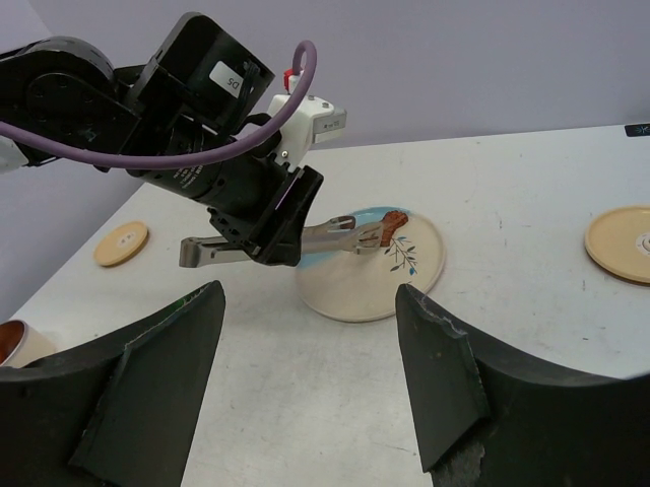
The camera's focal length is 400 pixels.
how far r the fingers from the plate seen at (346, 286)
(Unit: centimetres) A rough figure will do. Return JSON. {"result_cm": 38}
